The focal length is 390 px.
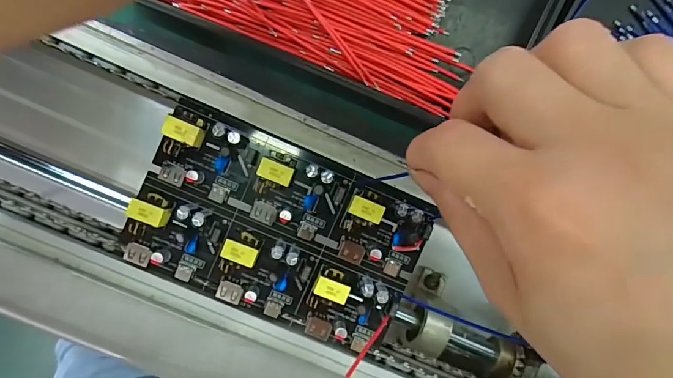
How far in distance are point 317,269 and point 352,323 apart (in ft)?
0.121

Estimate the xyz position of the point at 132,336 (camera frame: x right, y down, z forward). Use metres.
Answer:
(-0.105, 0.076, 0.202)

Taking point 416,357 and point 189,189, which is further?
point 416,357

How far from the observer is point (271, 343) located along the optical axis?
21.2 centimetres

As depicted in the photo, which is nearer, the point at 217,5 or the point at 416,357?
the point at 217,5

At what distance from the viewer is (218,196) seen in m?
0.213

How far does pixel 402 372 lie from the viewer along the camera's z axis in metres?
0.224

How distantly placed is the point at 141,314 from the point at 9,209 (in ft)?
0.305

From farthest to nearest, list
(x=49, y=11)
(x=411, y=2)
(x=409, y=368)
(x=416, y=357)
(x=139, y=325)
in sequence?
1. (x=416, y=357)
2. (x=409, y=368)
3. (x=139, y=325)
4. (x=411, y=2)
5. (x=49, y=11)

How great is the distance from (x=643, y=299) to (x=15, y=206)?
276 millimetres

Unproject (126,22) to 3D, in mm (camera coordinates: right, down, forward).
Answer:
(-105, -83, 196)

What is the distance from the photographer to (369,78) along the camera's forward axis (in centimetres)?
19.2

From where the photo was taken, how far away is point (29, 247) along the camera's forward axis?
202 mm

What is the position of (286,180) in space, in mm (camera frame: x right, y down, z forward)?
(-26, -5, 203)

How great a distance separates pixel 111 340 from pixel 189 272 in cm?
5.1

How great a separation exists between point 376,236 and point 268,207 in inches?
2.43

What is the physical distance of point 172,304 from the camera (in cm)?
20.9

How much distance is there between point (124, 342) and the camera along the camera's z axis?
0.663 feet

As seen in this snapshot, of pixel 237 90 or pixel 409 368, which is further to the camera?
pixel 409 368

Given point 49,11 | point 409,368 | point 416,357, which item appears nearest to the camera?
point 49,11

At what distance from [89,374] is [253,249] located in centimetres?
25.0

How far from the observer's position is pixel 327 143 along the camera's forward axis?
0.692 feet

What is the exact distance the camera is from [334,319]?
0.219 metres
